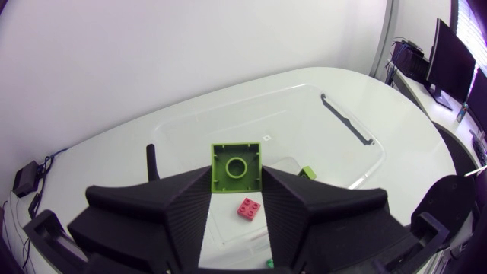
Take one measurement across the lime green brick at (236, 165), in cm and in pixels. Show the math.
True span ≈ 3.1 cm
Edges: (236, 143), (236, 192)
Span in pixels = 192 - 143 = 49 px
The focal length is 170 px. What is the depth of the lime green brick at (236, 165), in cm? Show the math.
Distance from the camera = focal length × true span / span in pixels = 170 × 3.1 / 49 = 10.8 cm
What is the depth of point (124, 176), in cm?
35.3
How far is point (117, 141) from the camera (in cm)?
43.6
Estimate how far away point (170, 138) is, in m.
0.231
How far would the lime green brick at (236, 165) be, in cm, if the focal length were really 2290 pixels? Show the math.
Distance from the camera = focal length × true span / span in pixels = 2290 × 3.1 / 49 = 144.9 cm
